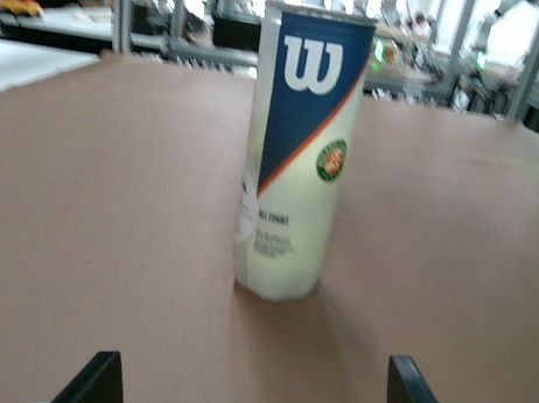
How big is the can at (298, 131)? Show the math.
True span ≈ 20.6 cm
Edge pixels: (269, 298), (321, 9)
Apparent span = √((321 - 269)² + (298 - 9)²) = 294 px
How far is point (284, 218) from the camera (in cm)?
31.6
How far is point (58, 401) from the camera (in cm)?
11.7
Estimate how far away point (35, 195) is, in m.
0.449
